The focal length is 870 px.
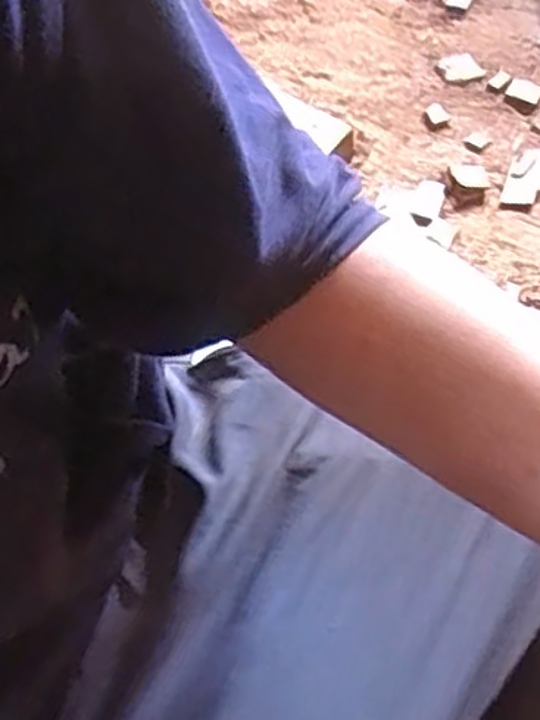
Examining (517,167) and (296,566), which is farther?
(517,167)

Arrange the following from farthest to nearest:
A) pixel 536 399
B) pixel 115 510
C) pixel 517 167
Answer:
1. pixel 517 167
2. pixel 115 510
3. pixel 536 399

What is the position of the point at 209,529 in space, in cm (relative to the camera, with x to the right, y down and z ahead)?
(-2.7, 8.2, 44.4)

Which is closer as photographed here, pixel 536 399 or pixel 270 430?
pixel 536 399

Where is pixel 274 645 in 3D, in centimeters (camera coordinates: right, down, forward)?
(0.5, 13.3, 42.5)

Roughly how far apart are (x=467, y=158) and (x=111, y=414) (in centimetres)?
58.8

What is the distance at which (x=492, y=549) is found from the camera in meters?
0.428

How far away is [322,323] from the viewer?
34.9 centimetres

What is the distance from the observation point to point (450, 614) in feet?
1.383

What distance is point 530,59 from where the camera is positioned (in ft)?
3.096

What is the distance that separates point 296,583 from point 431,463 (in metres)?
0.125

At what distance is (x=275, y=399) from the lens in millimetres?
473

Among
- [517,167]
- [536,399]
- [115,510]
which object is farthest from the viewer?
[517,167]

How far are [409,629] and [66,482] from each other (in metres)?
0.174

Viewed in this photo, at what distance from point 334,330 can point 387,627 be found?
0.531 ft

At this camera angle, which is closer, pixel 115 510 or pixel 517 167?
pixel 115 510

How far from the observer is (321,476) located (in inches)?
18.11

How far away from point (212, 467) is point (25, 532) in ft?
0.309

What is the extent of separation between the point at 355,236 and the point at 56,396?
169 millimetres

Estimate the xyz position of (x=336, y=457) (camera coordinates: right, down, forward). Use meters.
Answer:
(0.037, 0.050, 0.463)

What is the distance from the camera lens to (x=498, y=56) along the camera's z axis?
95.7 cm

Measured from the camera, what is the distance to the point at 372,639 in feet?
1.381

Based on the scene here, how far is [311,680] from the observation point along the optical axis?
1.371 ft
